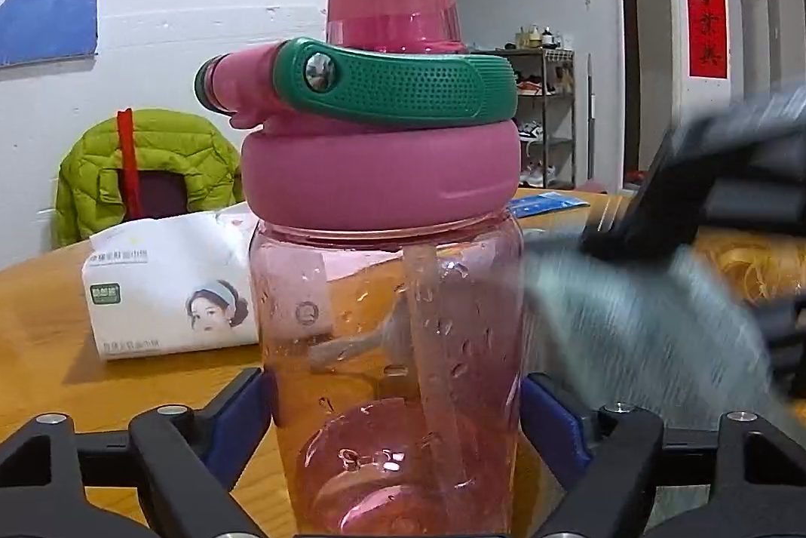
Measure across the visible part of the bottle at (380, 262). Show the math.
Real size ≈ 6.0 cm
Opposite edges: (253, 292), (520, 231)
Size in pixels = √((520 − 253)² + (292 − 231)²) = 274 px
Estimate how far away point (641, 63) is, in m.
2.620
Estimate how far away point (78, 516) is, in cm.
6.0
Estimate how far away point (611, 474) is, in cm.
7.6
